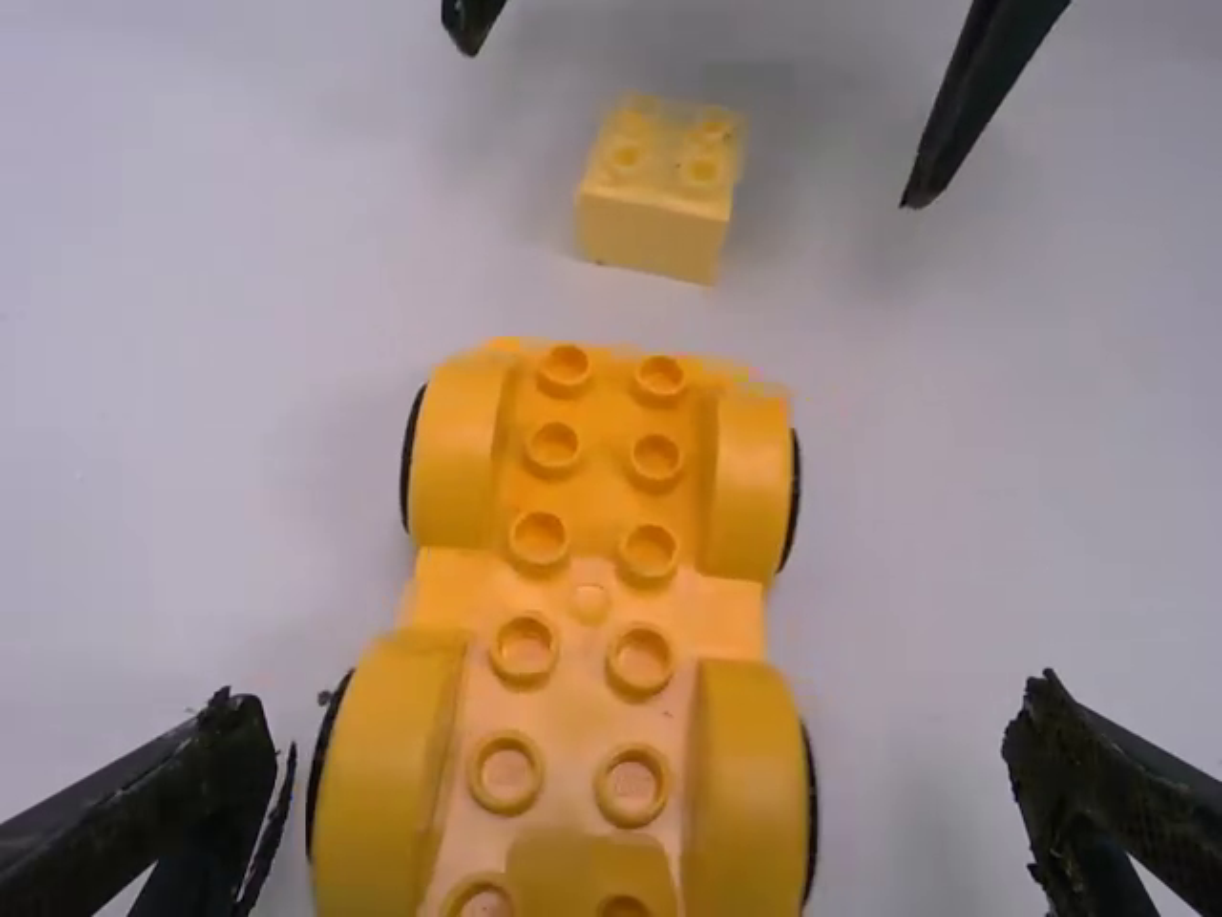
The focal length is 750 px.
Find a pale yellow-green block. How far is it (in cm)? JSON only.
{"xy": [655, 191], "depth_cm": 15.7}
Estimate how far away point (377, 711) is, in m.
0.088
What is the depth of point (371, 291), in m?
0.161
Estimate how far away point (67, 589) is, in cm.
12.2
